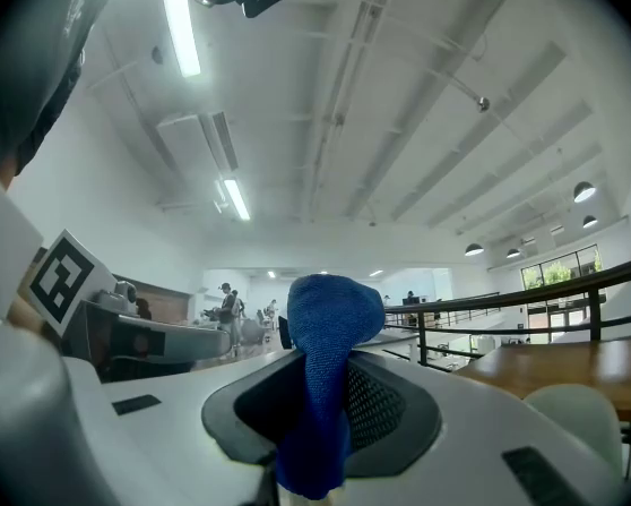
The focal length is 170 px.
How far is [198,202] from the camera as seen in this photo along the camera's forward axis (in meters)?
2.676

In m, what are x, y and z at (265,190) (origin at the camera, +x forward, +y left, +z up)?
(3.320, 1.008, 1.253)

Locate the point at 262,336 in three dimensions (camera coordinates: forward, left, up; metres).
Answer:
(4.134, 1.408, -2.188)

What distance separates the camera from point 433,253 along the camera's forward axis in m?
4.594

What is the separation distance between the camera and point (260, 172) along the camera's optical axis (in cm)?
289.2

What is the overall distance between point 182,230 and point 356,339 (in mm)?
4228

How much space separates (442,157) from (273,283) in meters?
4.917

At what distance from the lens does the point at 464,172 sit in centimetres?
279.7

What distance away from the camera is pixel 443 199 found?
3678mm

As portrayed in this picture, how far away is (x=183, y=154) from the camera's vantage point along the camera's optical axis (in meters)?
1.699

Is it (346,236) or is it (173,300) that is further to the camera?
(346,236)

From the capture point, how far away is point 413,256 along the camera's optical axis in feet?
14.897

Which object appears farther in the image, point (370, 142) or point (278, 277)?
point (278, 277)

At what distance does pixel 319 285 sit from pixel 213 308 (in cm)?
478.8

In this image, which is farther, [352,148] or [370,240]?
[370,240]

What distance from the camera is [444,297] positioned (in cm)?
455.0

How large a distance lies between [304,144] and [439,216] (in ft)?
13.788

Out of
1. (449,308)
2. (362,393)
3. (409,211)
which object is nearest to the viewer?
(362,393)

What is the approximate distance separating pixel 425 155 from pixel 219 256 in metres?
4.904

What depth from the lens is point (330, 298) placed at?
10.9 cm

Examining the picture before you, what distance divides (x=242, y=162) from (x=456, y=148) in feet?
12.682

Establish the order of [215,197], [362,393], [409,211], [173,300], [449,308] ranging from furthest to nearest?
[409,211], [173,300], [215,197], [449,308], [362,393]

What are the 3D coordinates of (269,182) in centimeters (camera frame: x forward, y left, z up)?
(313.9, 87.2, 134.0)
